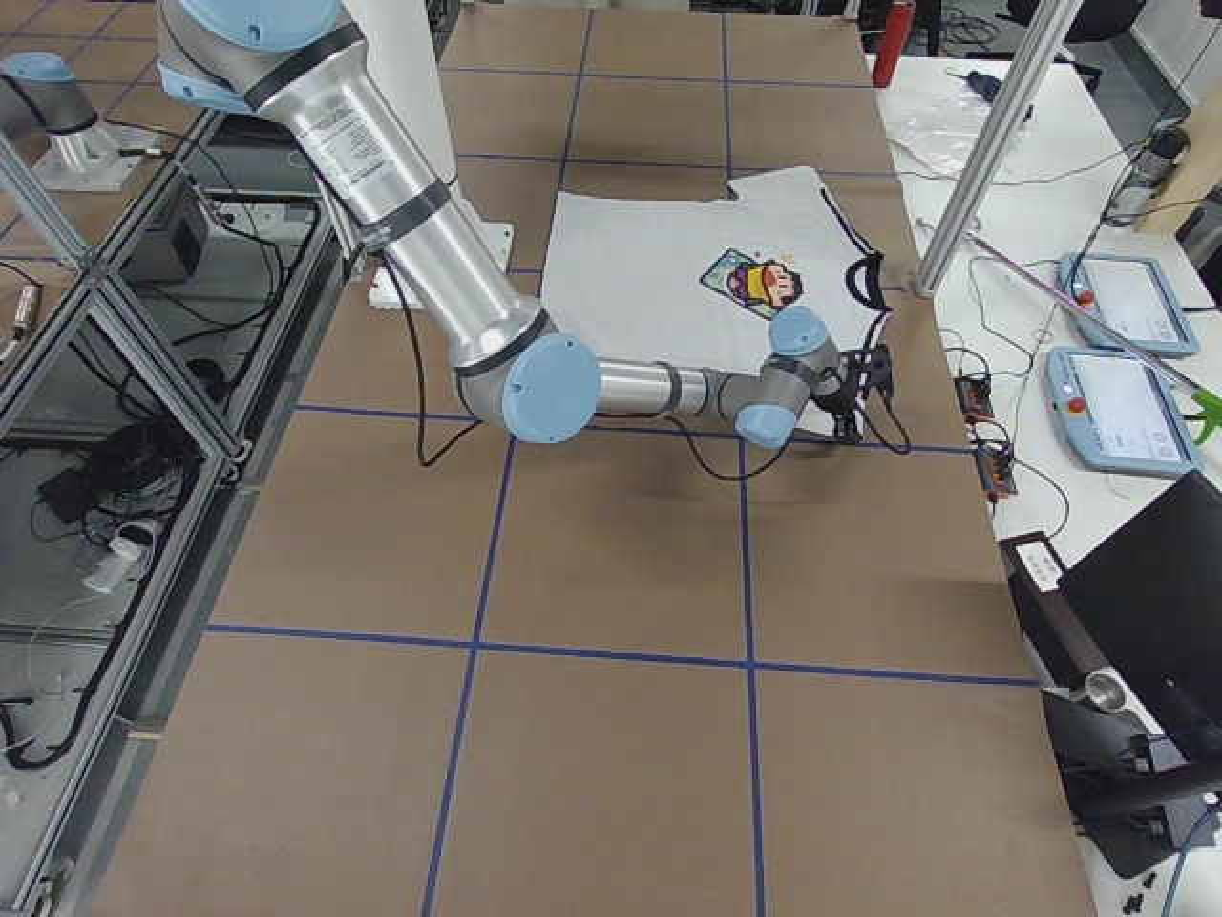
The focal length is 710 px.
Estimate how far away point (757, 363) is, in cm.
132.5
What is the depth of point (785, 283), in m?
1.460
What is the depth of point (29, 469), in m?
2.062
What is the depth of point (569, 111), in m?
1.835
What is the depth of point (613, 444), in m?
1.226
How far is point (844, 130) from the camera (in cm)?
178.5
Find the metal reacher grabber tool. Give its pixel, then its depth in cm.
(1093, 318), 148.9 cm
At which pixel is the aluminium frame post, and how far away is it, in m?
(1045, 33), 1.018 m
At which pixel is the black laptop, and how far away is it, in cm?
(1133, 625), 90.9 cm
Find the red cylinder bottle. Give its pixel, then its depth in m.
(898, 29), 1.987 m
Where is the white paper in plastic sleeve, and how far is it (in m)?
(944, 125), 1.976 m
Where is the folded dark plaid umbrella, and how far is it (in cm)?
(976, 81), 208.5 cm
